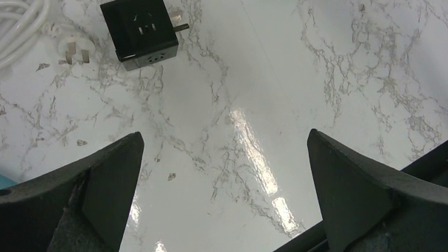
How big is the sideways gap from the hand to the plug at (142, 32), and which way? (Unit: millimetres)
Around 80 millimetres to the left.
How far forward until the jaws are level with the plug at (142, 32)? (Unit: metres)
It's 0.148 metres.
